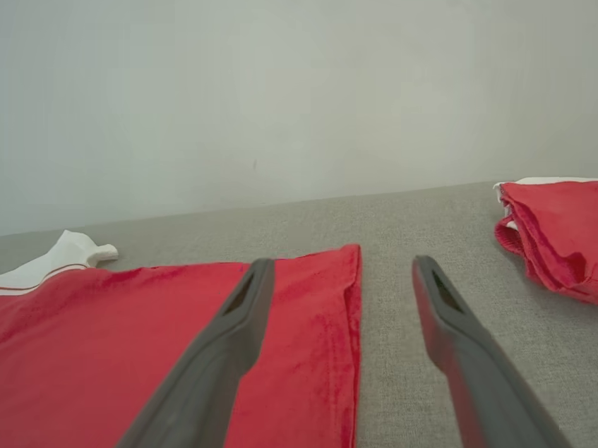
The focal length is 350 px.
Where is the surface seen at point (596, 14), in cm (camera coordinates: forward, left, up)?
(41.1, -40.4, 29.0)

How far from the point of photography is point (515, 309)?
22.9cm

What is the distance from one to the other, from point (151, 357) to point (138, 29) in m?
0.49

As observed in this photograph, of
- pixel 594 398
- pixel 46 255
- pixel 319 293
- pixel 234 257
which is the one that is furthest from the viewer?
pixel 46 255

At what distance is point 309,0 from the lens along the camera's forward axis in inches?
18.85

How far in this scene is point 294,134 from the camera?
583mm

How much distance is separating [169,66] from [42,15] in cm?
19.3

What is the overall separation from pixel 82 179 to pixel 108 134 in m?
0.12

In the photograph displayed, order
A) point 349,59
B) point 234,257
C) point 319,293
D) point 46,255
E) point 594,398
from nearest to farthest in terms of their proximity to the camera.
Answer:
point 594,398 → point 319,293 → point 234,257 → point 46,255 → point 349,59

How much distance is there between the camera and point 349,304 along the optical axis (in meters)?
0.26

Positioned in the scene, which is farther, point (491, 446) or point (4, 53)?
point (4, 53)

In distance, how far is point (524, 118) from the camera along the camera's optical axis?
19.63 inches

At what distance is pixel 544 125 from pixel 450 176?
165 mm

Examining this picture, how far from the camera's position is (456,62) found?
0.48m

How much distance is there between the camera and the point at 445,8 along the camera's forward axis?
44.8cm

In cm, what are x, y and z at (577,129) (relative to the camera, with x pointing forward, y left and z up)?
(49.0, -44.2, 15.3)

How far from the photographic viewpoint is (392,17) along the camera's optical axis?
468 millimetres

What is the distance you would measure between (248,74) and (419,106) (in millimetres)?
265

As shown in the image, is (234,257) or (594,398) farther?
(234,257)

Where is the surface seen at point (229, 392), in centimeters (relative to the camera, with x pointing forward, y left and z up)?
(7.5, 1.4, -3.5)

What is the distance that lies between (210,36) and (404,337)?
0.50 m

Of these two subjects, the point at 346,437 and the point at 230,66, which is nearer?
the point at 346,437

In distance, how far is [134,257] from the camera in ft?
1.31
